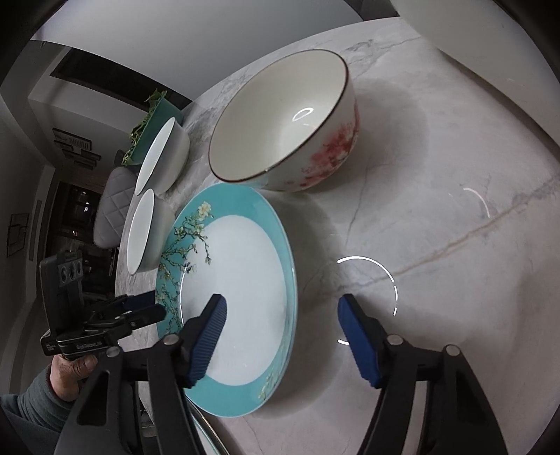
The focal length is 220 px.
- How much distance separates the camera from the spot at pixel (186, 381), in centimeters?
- About 6.1cm
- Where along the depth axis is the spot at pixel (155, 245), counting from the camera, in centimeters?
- About 21.3cm
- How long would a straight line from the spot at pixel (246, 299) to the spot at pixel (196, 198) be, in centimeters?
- About 11.2cm
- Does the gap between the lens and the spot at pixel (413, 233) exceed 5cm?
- Yes
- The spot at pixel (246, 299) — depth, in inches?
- About 6.6in
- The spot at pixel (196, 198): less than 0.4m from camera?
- Yes
